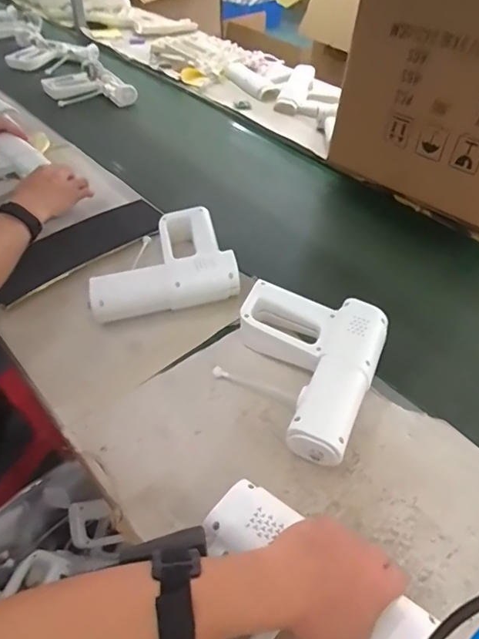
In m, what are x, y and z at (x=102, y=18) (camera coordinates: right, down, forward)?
(-0.541, -1.191, 1.821)

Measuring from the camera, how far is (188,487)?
51.5 cm

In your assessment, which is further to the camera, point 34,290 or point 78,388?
point 34,290

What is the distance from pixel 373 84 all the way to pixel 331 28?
116.6cm

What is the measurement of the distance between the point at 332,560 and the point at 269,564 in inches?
1.87

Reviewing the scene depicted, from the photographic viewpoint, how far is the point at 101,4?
192.7cm

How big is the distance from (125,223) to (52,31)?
136.6cm

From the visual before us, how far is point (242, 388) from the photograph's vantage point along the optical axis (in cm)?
59.5

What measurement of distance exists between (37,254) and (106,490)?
442mm

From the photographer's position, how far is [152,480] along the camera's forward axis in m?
0.515

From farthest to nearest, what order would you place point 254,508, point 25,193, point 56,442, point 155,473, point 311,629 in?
point 56,442 > point 25,193 > point 155,473 > point 254,508 > point 311,629

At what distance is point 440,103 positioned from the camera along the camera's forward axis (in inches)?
29.51

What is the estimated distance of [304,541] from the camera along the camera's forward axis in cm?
36.9

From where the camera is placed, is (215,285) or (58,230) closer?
(215,285)

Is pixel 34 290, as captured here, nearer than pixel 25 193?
Yes

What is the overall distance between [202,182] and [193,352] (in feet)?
3.234

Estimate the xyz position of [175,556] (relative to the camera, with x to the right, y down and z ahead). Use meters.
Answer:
(-0.048, 0.177, 0.353)

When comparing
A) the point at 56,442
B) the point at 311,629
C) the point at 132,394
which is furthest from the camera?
the point at 56,442

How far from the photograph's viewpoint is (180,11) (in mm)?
2358

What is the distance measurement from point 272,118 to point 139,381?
91.4 centimetres

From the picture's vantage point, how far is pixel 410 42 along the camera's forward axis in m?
0.748

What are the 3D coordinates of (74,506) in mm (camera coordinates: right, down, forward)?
(-328, 370, 936)

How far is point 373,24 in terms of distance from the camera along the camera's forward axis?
30.45 inches
